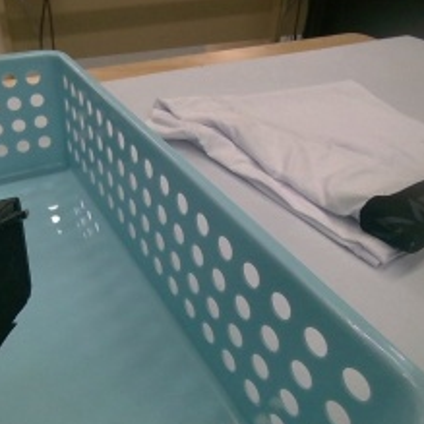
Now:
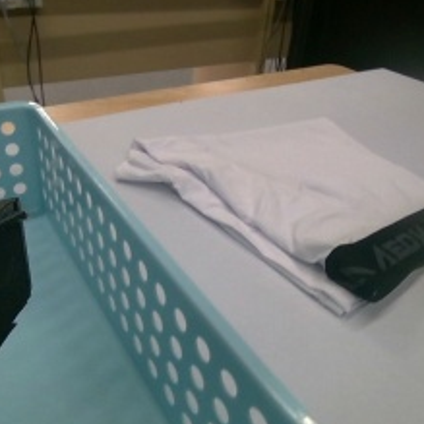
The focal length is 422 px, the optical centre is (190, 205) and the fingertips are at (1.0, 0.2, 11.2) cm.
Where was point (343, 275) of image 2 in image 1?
[380, 225]
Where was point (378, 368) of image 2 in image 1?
[418, 317]
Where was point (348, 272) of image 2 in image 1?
[385, 222]
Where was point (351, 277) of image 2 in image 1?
[388, 227]
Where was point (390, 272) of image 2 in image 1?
out of view
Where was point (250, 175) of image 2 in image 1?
[277, 133]
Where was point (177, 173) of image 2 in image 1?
[202, 130]
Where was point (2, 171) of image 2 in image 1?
[27, 123]
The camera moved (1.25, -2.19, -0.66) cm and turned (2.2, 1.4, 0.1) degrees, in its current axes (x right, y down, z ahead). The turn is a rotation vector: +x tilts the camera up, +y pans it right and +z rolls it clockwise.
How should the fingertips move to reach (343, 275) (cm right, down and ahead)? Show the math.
In image 1: (380, 225)
Lens distortion: small
Without the rotation = (380, 225) rotated by (-2.2, -1.4, -0.1) degrees = (368, 241)
Disparity in y = 241 − 275 = -34 px
Pixels from centre = 241 − 205 = 36 px
Depth = (focal length × move down − pixels from centre × move ahead) / disparity = (422 × (-2.19) − 36 × (-0.66)) / (-34) = (-924.18 − (-23.76)) / (-34) = -900.42 / (-34) = 26.5 cm
Right of the camera = (x − centre x) × depth / focal length = (343 − 190) × 26.5 / 422 = 9.6 cm
Down from the camera = (y − centre y) × depth / focal length = (275 − 205) × 26.5 / 422 = 4.4 cm
From the fingertips = (right, down, depth) − fingertips = (9.6, 4.4, 26.5) − (1.0, 0.2, 11.2) = (8.6, 4.2, 15.3) cm
Would the fingertips close on that exact spot? no
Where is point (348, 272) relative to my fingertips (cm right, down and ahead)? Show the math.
In image 1: (385, 222)
Lens distortion: small
Without the rotation = (385, 222) rotated by (-2.2, -1.4, -0.1) degrees = (373, 238)
Disparity in y = 238 − 272 = -34 px
Pixels from centre = 238 − 205 = 33 px
Depth = (focal length × move down − pixels from centre × move ahead) / disparity = (422 × (-2.19) − 33 × (-0.66)) / (-34) = (-924.18 − (-21.78)) / (-34) = -902.4 / (-34) = 26.5 cm
Right of the camera = (x − centre x) × depth / focal length = (348 − 190) × 26.5 / 422 = 9.9 cm
Down from the camera = (y − centre y) × depth / focal length = (272 − 205) × 26.5 / 422 = 4.2 cm
From the fingertips = (right, down, depth) − fingertips = (9.9, 4.2, 26.5) − (1.0, 0.2, 11.2) = (8.9, 4.0, 15.3) cm
Would the fingertips close on that exact spot? no
